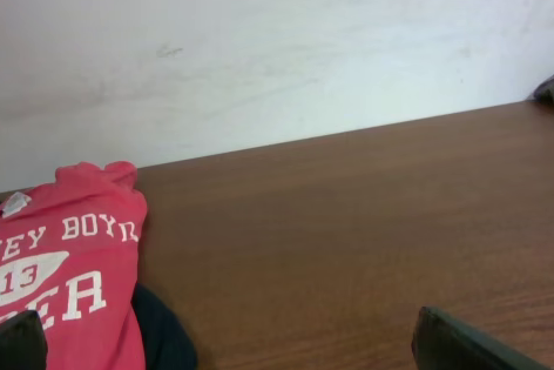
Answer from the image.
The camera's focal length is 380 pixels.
how far ahead along the gripper direction is the cloth at (x=41, y=256)
[millimeters] Answer in a sentence. -> The along-axis distance from the fingertips to the cloth at (x=41, y=256) works out to 265 millimeters.
Tell me the sideways distance I'd have to cover to line up with the cloth at (x=41, y=256). [millimeters] Answer in a sentence. -> Taken left-right from the claw, the cloth at (x=41, y=256) is located 205 millimeters left.
